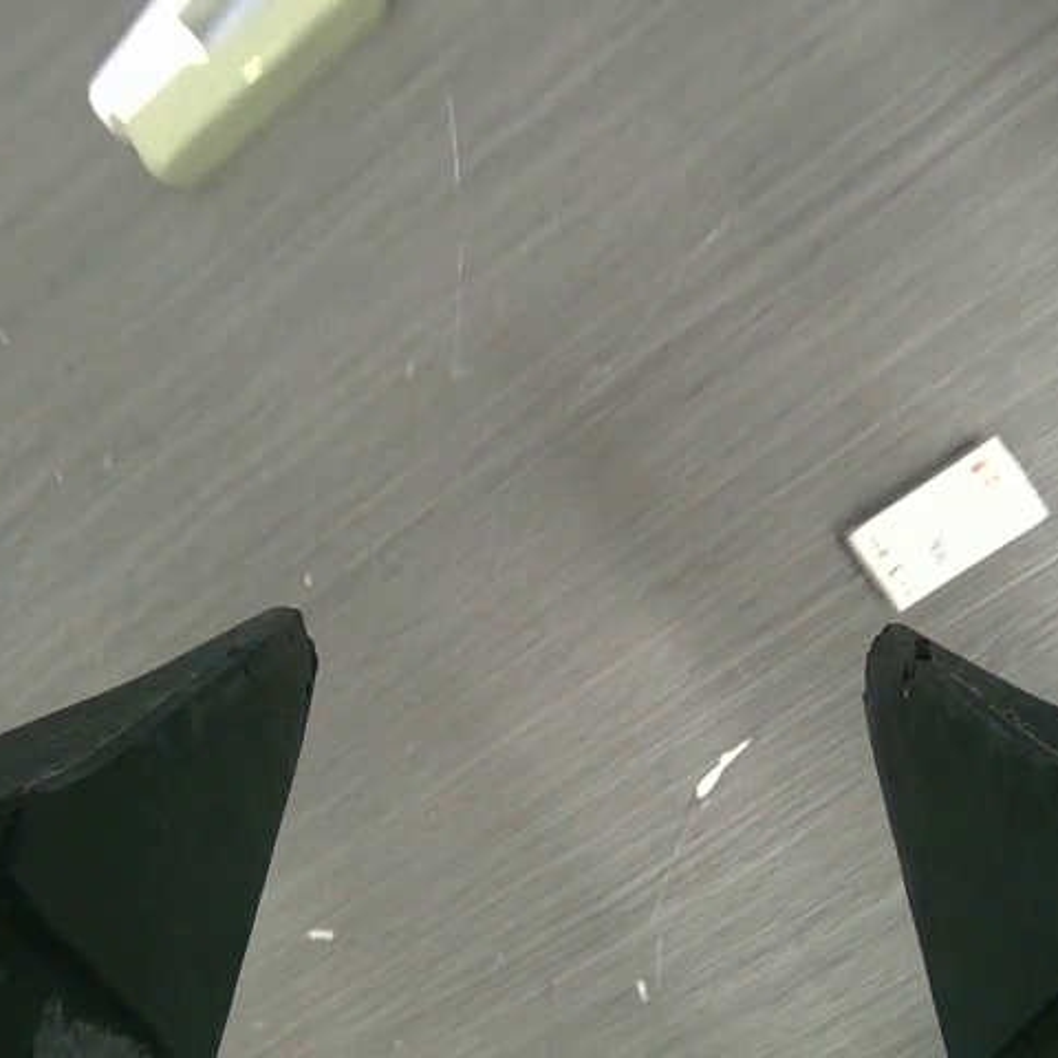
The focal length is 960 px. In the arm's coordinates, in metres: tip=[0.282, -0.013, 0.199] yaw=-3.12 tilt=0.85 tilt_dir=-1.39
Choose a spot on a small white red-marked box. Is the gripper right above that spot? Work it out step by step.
Small white red-marked box: pixel (970, 512)
Where the gripper would land: (693, 557)
Gap right in the image ≈ 0.090 m
Gap up in the image ≈ 0.017 m
Image right, in the arm's axes = (cos(yaw), sin(yaw)) = (cos(-3.12), sin(-3.12)) = (-1.000, -0.022)
Image up, in the arm's axes = (-sin(yaw), cos(yaw)) = (0.022, -1.000)
Move = gap right * image right + gap up * image up = 0.090 * (-1.000, -0.022) + 0.017 * (0.022, -1.000) = (-0.090, -0.019) m
New position = tip + move = (0.282, -0.013) + (-0.090, -0.019) = (0.192, -0.032) m
Distance to move = sqrt((-0.090)^2 + (-0.019)^2) = 0.092 m
Lined up (within 0.02 m)? 0.092 >= 0.02, so no
